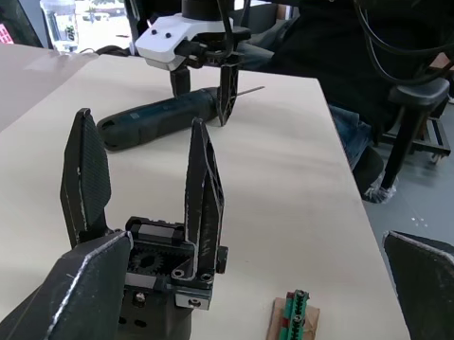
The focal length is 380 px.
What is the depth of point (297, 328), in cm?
22.1
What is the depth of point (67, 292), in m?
0.07
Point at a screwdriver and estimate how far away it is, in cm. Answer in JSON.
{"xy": [137, 126], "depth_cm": 39.1}
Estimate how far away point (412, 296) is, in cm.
8.6
